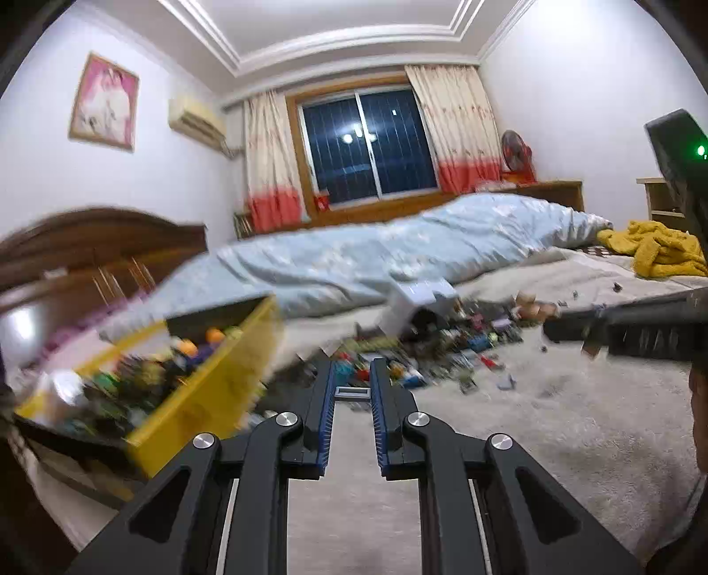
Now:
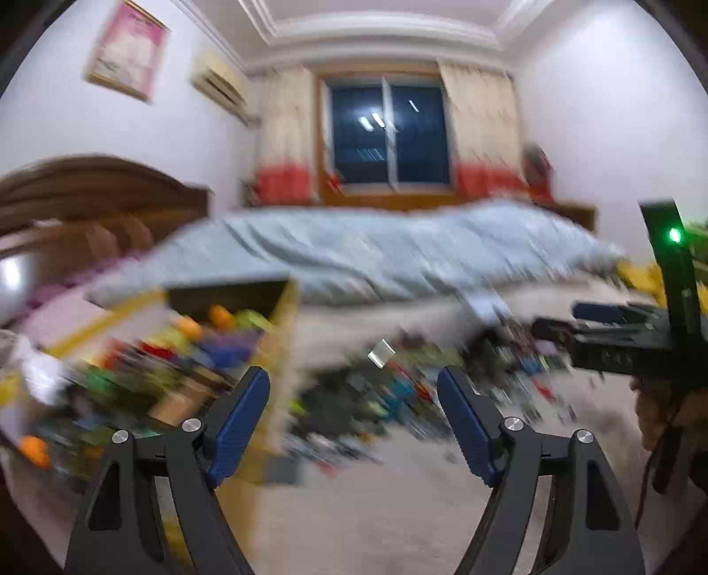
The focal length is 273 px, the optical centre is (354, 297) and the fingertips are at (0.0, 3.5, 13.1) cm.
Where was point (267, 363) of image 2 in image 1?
[227, 360]
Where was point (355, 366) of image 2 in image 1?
[311, 359]
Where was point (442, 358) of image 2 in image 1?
[387, 344]
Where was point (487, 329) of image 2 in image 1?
[425, 314]
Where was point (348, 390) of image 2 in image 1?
[303, 379]
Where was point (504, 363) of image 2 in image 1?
[449, 343]
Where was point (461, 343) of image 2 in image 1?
[406, 330]
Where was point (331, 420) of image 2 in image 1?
[285, 401]
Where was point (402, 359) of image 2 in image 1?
[349, 349]
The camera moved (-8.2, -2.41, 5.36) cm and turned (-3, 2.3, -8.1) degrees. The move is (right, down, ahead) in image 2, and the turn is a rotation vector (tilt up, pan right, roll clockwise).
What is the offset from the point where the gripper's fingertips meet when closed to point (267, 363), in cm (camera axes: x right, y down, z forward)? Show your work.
Same point in image 1: (227, 360)
Lens distortion: too large to triangulate
Depth by eye ≈ 20.4 cm
Right of the camera ≈ -6.9 cm
Down from the camera ≈ 5.2 cm
Offset = (right, down, depth) − fingertips = (-6.9, 5.2, 20.4) − (0.0, 3.5, 13.1) = (-6.9, 1.7, 7.3) cm
Would closing now pinch that exact spot? no
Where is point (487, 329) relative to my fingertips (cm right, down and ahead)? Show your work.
Same point in image 1: (425, 314)
Lens distortion: too large to triangulate
Depth by eye ≈ 30.0 cm
Right of the camera ≈ 16.1 cm
Down from the camera ≈ 3.9 cm
Offset = (right, down, depth) − fingertips = (16.1, 3.9, 30.0) − (0.0, 3.5, 13.1) = (16.1, 0.4, 16.9) cm
Would closing now pinch that exact spot? no
